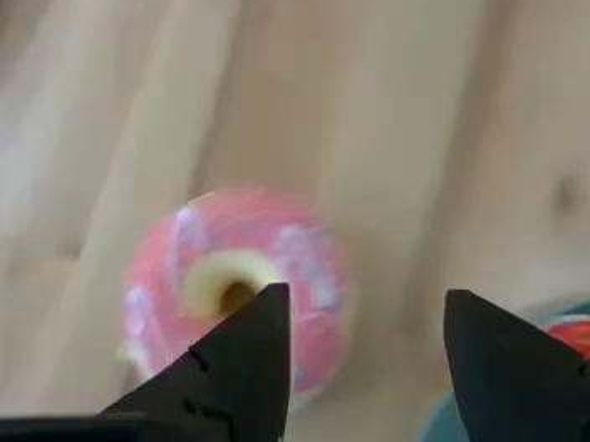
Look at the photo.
From what the wrist cam shows, up or down to be dead-on the small donut near (587,334)?
Answer:
Going by the hand-eye camera, the hand must shift toward the small donut near (587,334) down.
gripper has to go left to reach the pink-frosted donut near (245,238)? (yes/no)
Answer:
yes
How far must I translate sideways so my jaws align with the small donut near (587,334)?
Answer:
Relative to the jaws, the side-to-side position of the small donut near (587,334) is 3.0 inches right.
After a 4.9 inches push forward along its pointing axis, is the end effector still shy of the pink-frosted donut near (245,238)? (yes/no)
Answer:
no
How much approach distance remains between the fingertips and the small donut near (587,334)?
Answer:
Looking down the gripper's axis, the fingertips are behind the small donut near (587,334) by 2.2 inches.
